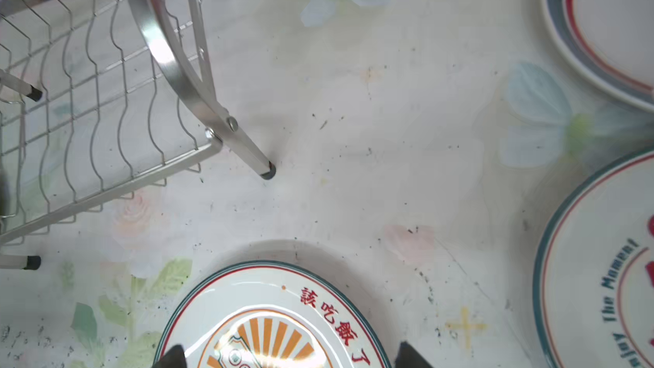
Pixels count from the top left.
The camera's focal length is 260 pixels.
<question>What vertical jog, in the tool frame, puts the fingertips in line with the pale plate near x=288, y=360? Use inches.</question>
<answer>down: 5 inches</answer>
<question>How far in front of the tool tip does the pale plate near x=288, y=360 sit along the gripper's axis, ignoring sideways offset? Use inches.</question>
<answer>3 inches</answer>
